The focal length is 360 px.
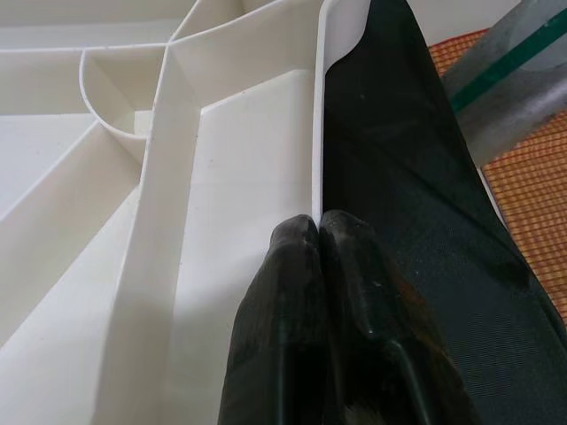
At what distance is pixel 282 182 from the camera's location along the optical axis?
147 mm

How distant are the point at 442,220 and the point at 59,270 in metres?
0.155

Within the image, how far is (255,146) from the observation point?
0.158 m

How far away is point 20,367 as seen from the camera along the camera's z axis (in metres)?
0.129

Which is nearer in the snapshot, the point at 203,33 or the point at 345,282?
the point at 345,282

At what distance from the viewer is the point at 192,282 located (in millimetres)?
134

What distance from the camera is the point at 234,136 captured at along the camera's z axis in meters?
0.164

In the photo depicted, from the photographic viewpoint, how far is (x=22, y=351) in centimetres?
13.1

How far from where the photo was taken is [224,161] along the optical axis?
159 millimetres

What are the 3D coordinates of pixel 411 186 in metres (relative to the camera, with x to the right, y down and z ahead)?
(0.055, -0.011, 0.159)

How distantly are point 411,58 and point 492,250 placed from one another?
110mm

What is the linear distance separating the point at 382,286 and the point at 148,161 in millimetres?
105

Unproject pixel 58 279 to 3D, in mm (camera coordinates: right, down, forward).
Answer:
(-89, 26, 140)

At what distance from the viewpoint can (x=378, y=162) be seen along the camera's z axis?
16.6 centimetres

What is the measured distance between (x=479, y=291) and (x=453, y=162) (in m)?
0.060

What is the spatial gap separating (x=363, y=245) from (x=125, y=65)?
14.5 centimetres

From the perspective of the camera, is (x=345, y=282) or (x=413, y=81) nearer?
(x=345, y=282)

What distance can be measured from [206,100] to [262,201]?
6.6cm

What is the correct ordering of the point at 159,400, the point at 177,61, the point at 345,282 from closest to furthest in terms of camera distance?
1. the point at 345,282
2. the point at 159,400
3. the point at 177,61

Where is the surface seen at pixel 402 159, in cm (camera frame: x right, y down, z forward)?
(5.3, -2.4, 16.6)

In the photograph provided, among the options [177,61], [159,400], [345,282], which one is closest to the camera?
[345,282]

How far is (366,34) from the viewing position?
0.197m

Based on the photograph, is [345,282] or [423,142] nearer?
[345,282]
